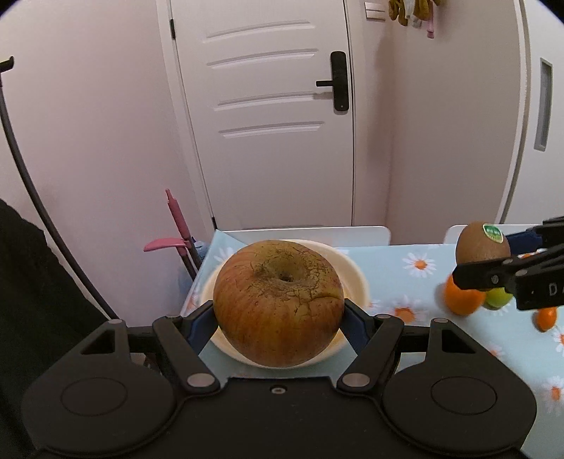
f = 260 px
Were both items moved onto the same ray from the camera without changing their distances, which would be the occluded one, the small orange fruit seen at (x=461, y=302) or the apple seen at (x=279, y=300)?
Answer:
the small orange fruit
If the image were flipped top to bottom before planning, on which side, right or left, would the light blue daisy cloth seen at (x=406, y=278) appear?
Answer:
right
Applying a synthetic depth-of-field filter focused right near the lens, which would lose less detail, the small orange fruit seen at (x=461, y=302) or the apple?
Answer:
the apple
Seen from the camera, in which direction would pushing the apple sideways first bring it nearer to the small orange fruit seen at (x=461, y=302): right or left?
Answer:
right
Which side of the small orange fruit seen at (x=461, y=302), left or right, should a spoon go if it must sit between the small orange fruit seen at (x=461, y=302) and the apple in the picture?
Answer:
left
